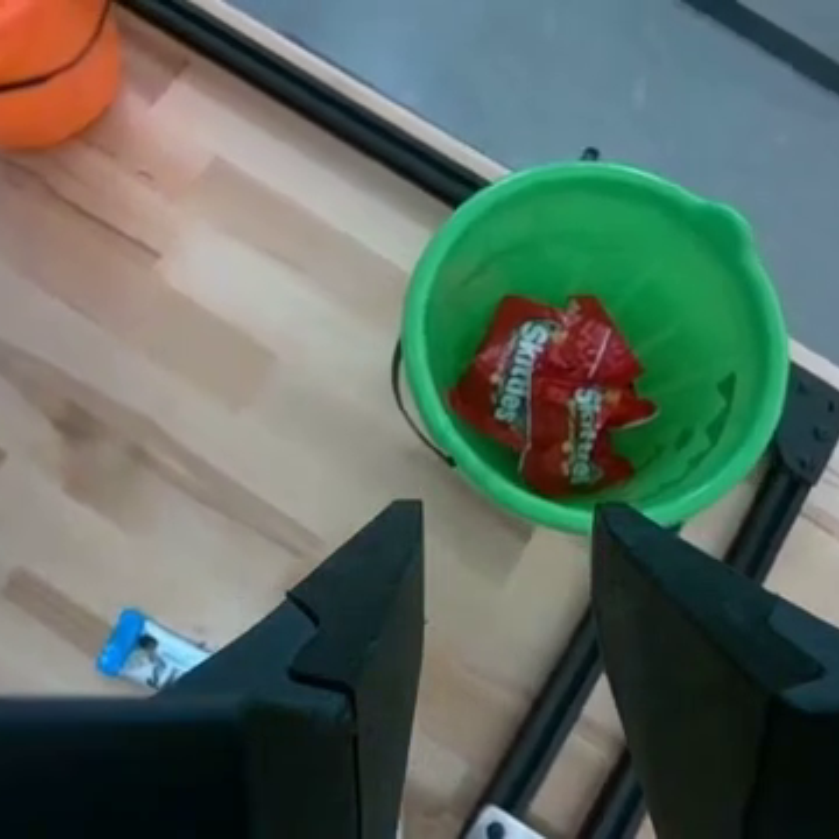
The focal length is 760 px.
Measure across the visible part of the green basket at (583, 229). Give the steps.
Real span: about 16.5 cm
Edges: (405, 360), (784, 330)
Apparent span = sqrt((784 - 405)^2 + (360 - 330)^2) = 380 px
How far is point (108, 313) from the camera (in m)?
0.449
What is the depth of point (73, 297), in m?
0.450
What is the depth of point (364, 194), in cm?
47.8
